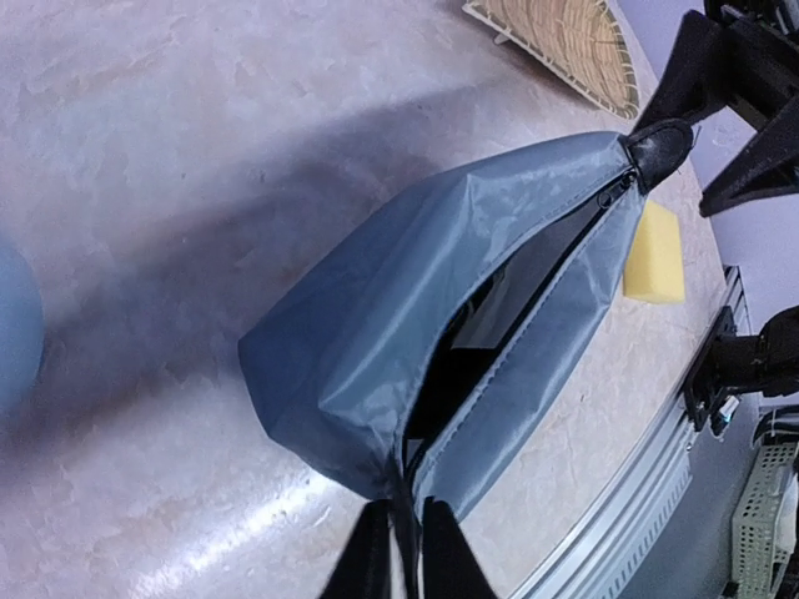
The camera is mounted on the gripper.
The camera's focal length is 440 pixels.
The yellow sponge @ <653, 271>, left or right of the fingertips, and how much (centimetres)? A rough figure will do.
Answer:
21 cm right or so.
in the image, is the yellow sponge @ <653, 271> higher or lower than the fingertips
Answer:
The yellow sponge @ <653, 271> is higher in the image.
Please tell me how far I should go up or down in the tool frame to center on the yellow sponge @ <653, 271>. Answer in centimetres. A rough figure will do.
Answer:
It's 3 cm down in the gripper's frame.
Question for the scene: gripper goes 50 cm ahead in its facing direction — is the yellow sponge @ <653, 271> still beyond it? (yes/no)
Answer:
No.
